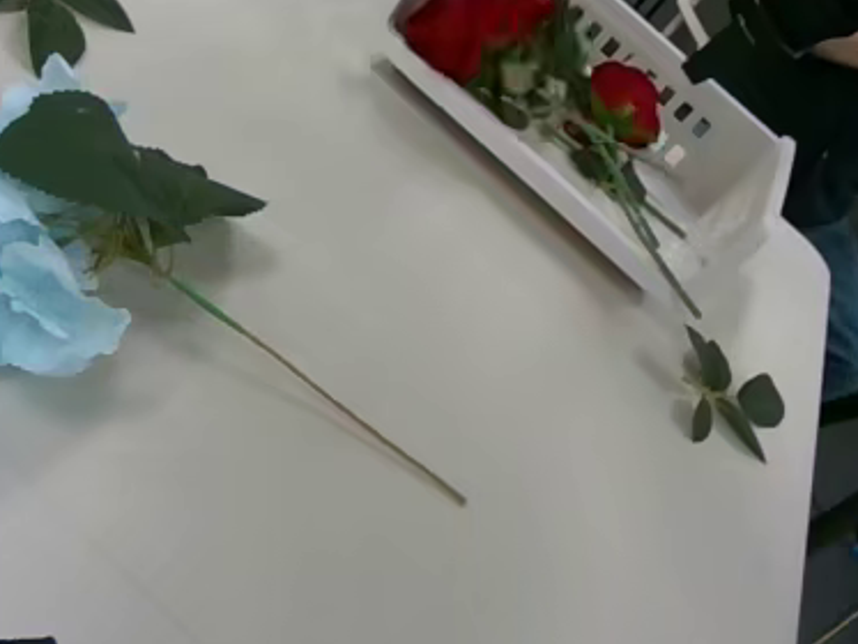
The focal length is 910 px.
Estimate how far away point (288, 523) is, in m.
0.422
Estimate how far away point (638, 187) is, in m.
0.867
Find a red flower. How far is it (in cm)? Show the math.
Pixel: (619, 90)
Edge pixels: (603, 62), (656, 137)
Size in pixels = √((656 − 603)² + (137 − 62)²) = 92 px
Actual size ≈ 9.2 cm
Depth = focal length × actual size / size in pixels = 910 × 9.2 / 92 = 91.0 cm
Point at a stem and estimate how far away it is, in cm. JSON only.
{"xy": [171, 279], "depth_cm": 47.6}
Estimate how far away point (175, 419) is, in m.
0.426
